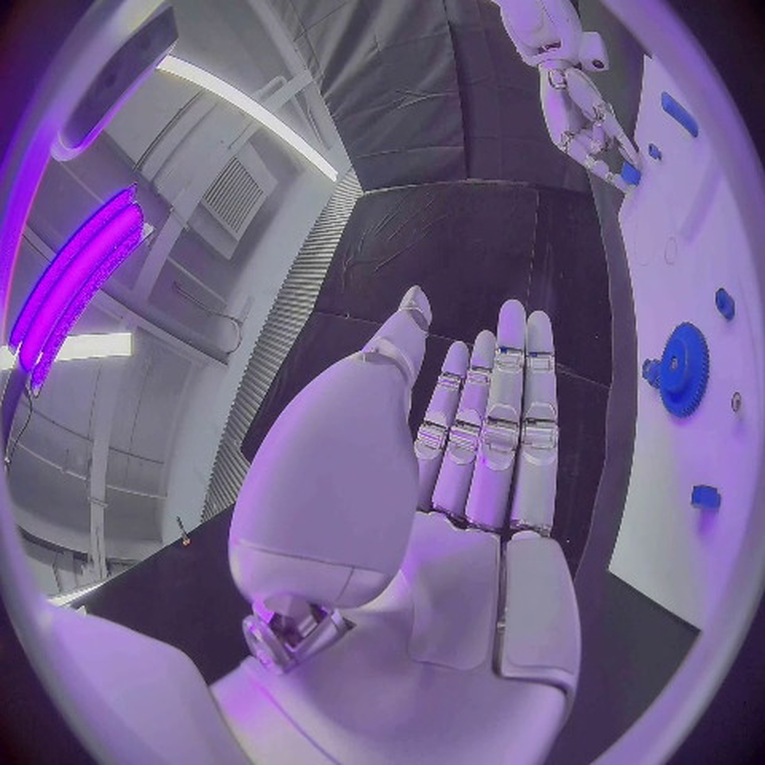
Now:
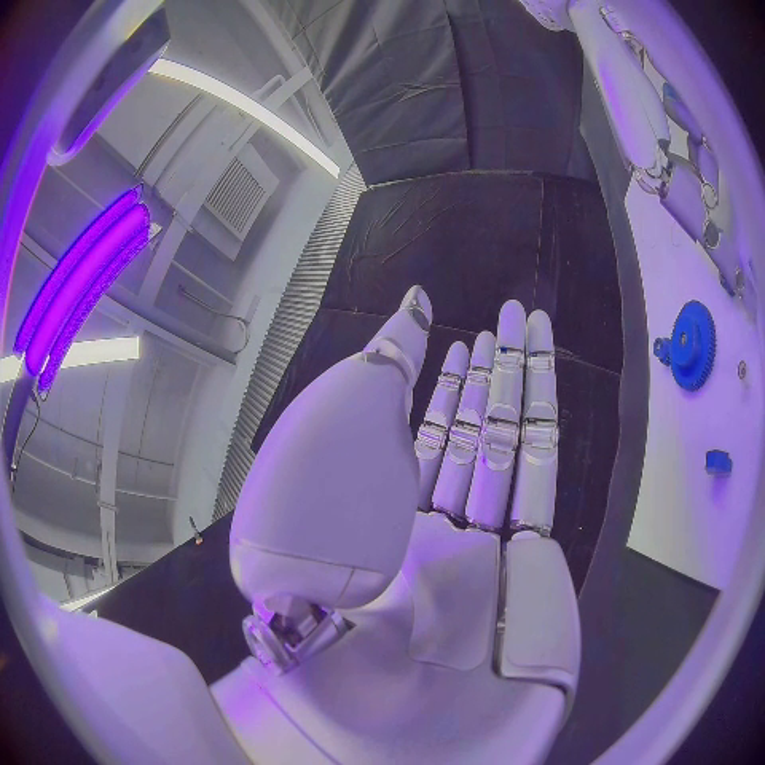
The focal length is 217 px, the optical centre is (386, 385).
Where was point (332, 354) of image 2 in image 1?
[323, 359]
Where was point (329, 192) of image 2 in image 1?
[326, 195]
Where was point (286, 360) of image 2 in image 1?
[278, 363]
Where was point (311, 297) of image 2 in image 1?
[305, 300]
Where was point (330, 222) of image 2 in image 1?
[326, 225]
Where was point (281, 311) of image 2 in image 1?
[274, 313]
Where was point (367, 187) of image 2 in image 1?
[363, 192]
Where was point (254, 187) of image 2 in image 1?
[252, 187]
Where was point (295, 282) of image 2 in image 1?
[290, 285]
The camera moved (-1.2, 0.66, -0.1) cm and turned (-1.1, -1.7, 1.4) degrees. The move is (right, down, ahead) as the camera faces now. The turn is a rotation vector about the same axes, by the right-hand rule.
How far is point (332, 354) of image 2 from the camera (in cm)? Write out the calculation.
In image 1: (323, 359)
Lens distortion: small
Corrected for the turn = (323, 359) rotated by (1.1, 1.7, -1.4) degrees = (329, 356)
Parallax in x = 329 − 332 = -3 px, too small to triangulate
Depth by eye ≈ 101.5 cm
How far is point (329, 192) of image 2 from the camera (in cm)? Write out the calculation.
In image 1: (326, 195)
Lens distortion: too large to triangulate
Depth by eye ≈ 158.0 cm
